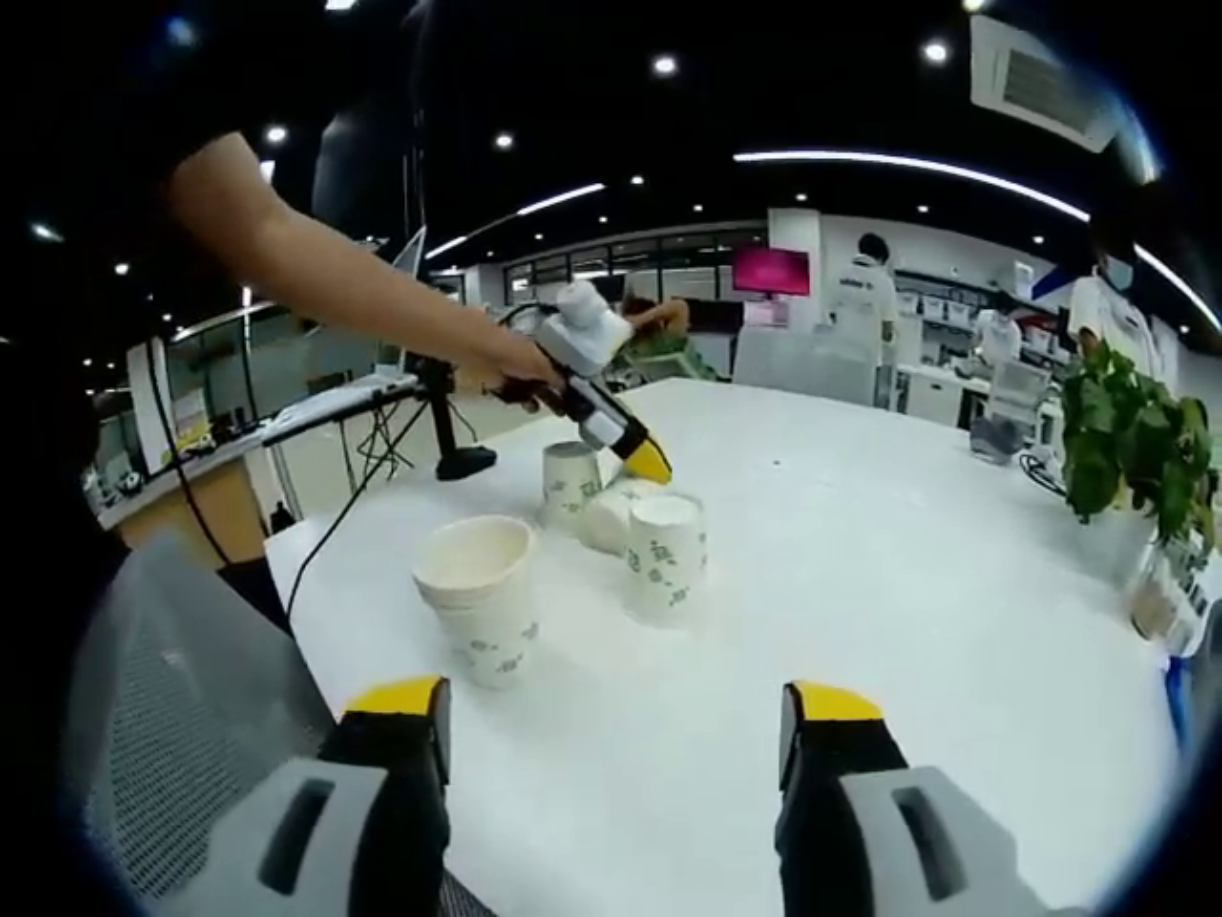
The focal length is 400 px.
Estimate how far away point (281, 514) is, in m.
1.58
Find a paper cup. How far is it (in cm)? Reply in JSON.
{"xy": [669, 539], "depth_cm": 26.5}
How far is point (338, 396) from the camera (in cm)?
56.6
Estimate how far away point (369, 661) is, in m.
0.25
